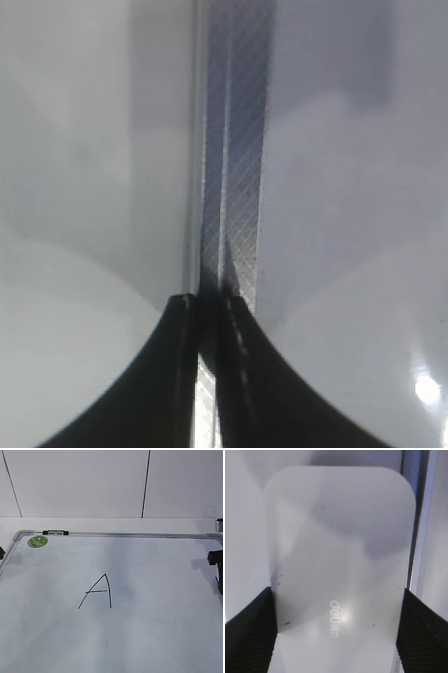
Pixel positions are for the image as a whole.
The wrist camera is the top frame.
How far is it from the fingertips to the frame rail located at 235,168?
I estimate 1.7 in.
